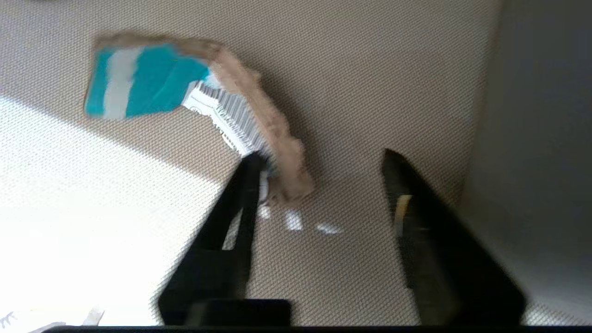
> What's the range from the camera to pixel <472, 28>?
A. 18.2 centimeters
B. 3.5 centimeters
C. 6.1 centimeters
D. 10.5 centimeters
A.
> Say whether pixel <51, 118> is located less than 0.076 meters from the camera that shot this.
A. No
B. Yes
A.
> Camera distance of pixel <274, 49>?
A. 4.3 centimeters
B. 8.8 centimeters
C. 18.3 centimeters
C.
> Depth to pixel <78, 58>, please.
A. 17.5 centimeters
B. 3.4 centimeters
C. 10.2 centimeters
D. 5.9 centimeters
A.
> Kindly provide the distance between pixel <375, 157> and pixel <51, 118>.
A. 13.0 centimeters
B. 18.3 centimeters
B.
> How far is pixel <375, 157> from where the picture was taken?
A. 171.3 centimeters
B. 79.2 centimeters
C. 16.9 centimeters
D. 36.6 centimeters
C.
